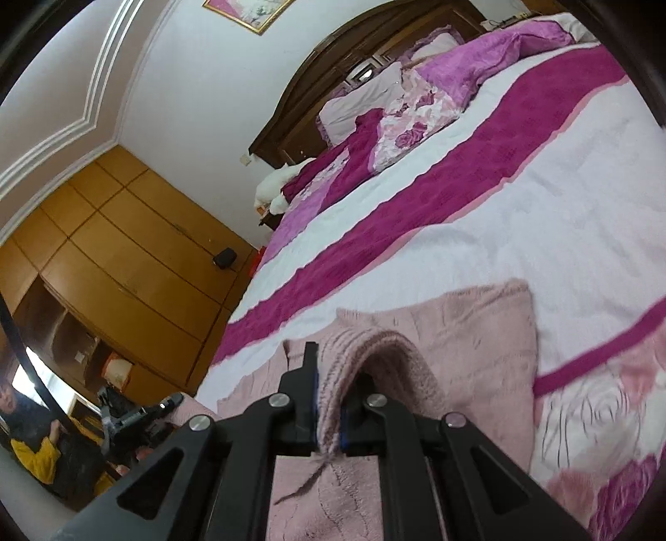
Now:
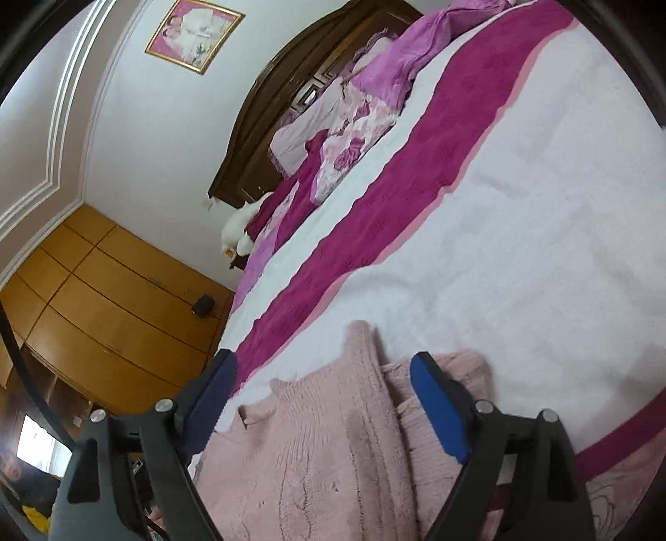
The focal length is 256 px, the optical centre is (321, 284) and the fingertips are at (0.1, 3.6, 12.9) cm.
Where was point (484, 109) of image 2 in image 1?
[541, 129]
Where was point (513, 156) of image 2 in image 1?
[557, 167]
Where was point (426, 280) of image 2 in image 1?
[489, 238]
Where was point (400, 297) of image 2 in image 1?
[467, 248]
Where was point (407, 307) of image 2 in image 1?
[472, 255]
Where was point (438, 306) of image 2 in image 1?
[498, 255]
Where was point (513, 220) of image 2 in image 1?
[551, 207]
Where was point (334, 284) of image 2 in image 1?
[403, 236]
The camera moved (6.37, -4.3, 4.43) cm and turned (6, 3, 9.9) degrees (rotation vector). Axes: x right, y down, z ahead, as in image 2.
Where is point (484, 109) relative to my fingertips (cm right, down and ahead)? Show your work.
In image 1: (541, 129)
Lens distortion: too large to triangulate
Estimated depth ~ 14.6 cm
Right of the camera ~ 14.0 cm
Down from the camera ~ -15.0 cm
From the fingertips = (right, down, depth) - fingertips = (14.0, -15.0, 14.6) - (0.1, 3.6, 12.9) = (13.9, -18.6, 1.7) cm
Between the fingers? no
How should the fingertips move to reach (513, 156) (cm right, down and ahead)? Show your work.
In image 1: (557, 167)
Lens distortion: too large to triangulate
Estimated depth ~ 11.5 cm
Right of the camera ~ 12.5 cm
Down from the camera ~ -8.3 cm
From the fingertips = (right, down, depth) - fingertips = (12.5, -8.3, 11.5) - (0.1, 3.6, 12.9) = (12.4, -11.9, -1.4) cm
Between the fingers? no
